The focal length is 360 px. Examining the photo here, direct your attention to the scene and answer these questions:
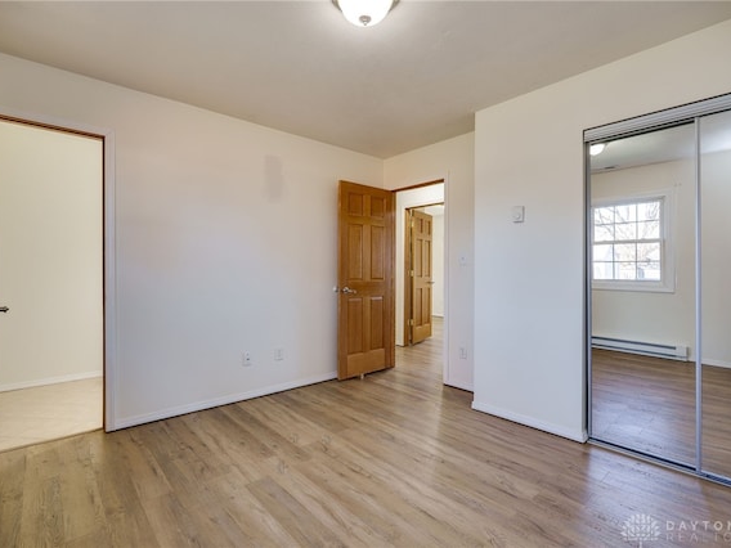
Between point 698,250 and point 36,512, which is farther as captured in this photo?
point 698,250

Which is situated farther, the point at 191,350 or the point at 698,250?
the point at 191,350

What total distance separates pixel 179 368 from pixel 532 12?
3.43 meters

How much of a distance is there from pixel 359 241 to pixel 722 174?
2884mm

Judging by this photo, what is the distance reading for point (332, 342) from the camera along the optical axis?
13.3 feet

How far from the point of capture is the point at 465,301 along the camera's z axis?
147 inches

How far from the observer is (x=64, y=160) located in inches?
146

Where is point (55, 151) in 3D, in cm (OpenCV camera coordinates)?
(-326, -129, 364)

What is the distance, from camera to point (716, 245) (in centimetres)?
221

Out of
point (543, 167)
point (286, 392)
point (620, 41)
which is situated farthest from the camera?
point (286, 392)

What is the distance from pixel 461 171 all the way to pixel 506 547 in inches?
123

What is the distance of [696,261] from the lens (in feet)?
7.43

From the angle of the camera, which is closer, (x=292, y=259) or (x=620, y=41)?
(x=620, y=41)

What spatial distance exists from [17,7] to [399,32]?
2052 mm

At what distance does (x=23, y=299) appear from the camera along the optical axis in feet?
11.5

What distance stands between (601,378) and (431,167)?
2549 millimetres

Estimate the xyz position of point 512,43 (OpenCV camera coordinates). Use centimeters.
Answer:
(88, -139, 220)

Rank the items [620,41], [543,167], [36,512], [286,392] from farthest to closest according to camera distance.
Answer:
[286,392] → [543,167] → [620,41] → [36,512]

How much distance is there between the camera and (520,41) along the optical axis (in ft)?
7.17

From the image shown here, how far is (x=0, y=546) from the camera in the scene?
4.99ft

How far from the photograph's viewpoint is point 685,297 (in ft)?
7.75

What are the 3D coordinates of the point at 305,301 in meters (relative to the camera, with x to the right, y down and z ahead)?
(-0.65, 0.30, 3.83)

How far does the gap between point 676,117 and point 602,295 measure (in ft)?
3.89
